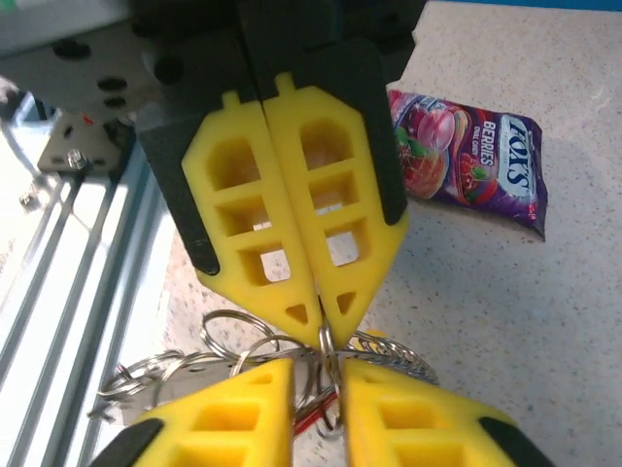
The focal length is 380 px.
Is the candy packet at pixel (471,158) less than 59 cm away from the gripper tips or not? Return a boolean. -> True
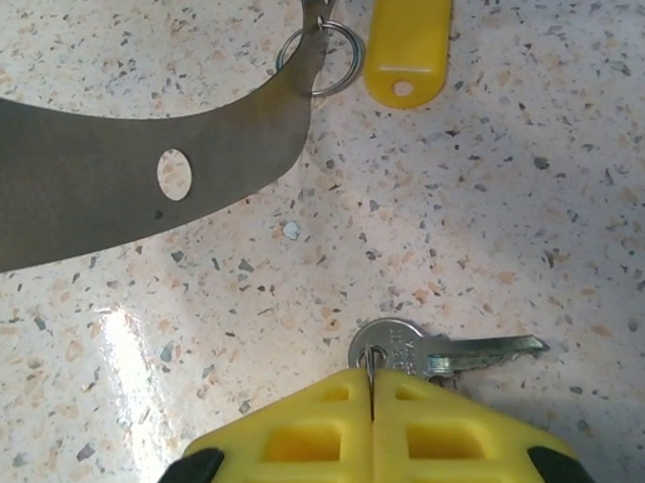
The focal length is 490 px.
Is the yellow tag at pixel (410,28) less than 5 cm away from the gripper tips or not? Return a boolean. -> False
